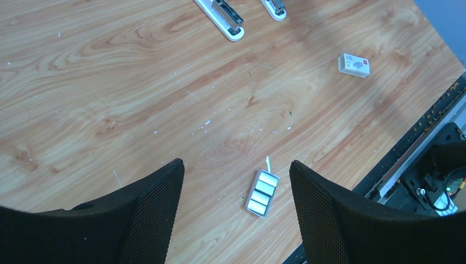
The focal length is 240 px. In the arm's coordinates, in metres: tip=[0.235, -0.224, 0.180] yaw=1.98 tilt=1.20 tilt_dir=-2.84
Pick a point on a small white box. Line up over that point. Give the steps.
Small white box: at (353, 65)
Going straight down, the gripper lands at: (200, 187)
Offset right in the image: about 0.250 m
Offset up in the image: about 0.220 m
Image right, in the arm's axes = (cos(yaw), sin(yaw)) = (cos(1.98), sin(1.98)) = (-0.398, 0.917)
Image up, in the arm's axes = (-sin(yaw), cos(yaw)) = (-0.917, -0.398)
Move = offset right * image right + offset up * image up = 0.250 * (-0.398, 0.917) + 0.220 * (-0.917, -0.398) = (-0.301, 0.142) m
Goal = tip + move = (0.235, -0.224) + (-0.301, 0.142) = (-0.066, -0.082) m
Distance to move = sqrt((-0.301)^2 + 0.142^2) = 0.333 m
Already lined up (within 0.02 m)? 0.333 >= 0.02, so no
